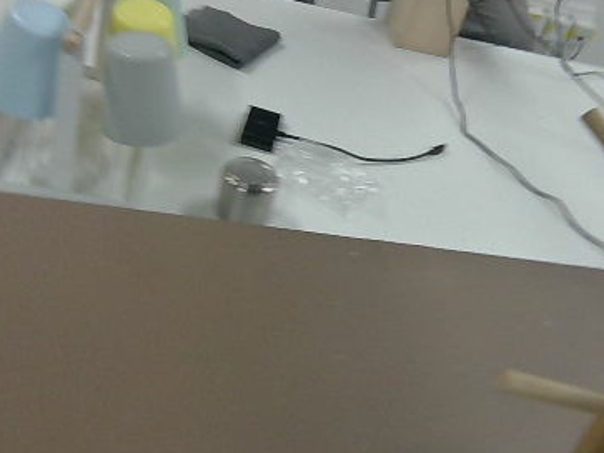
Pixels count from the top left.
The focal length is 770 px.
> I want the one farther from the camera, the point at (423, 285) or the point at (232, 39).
point at (232, 39)
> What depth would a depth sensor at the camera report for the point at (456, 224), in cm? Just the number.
86.9
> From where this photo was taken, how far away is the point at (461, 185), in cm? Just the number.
93.6
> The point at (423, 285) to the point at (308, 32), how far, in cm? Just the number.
65.0
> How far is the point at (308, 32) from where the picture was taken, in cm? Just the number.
115.8
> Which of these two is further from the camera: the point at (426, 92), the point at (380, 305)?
point at (426, 92)
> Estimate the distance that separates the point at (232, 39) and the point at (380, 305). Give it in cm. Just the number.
57.1
